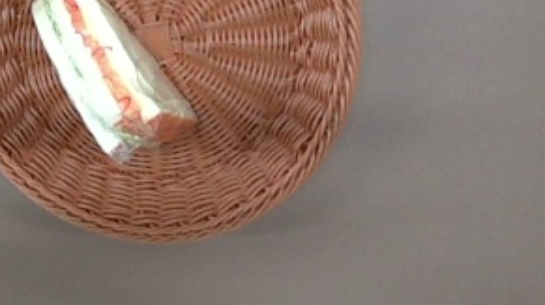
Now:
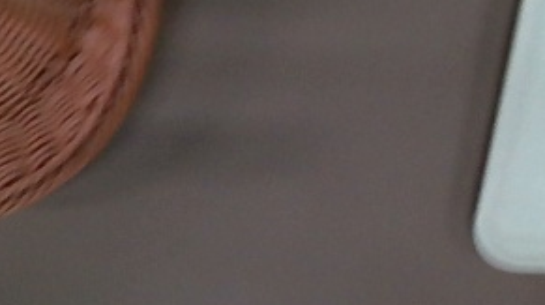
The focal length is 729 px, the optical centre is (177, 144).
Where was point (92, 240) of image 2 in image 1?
[274, 261]
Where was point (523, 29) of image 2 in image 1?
out of view
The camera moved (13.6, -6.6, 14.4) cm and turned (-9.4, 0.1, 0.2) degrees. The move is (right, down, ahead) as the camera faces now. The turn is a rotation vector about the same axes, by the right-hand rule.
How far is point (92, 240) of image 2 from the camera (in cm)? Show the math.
Same point in image 1: (274, 261)
Lens distortion: small
Corrected for the turn = (274, 261) rotated by (9.4, -0.1, -0.2) degrees = (272, 140)
Shift in x = 272 - 92 = 180 px
Pixels from centre = 272 - 177 = 95 px
Depth = (focal length × move right - pixels from centre × move ahead) / shift = (729 × 13.6 - 95 × 14.4) / 180 = (9914.4 - 1368) / 180 = 8546.4 / 180 = 47.5 cm
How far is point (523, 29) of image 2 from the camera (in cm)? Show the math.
Same point in image 1: out of view, so can't triangulate
Depth by eye ≈ 40.3 cm
